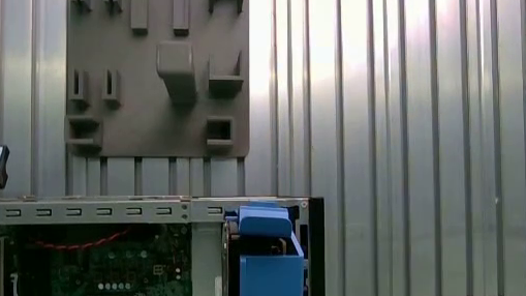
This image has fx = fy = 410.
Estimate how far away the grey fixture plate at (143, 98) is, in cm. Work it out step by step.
Actual size: about 20.6 cm
Opposite edges: (67, 62), (247, 62)
Apparent size = 247 - 67 = 180 px
Depth = focal length * actual size / apparent size = 410 * 20.6 / 180 = 46.9 cm
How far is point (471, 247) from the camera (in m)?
0.494
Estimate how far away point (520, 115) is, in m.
0.505
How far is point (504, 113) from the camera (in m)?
0.504
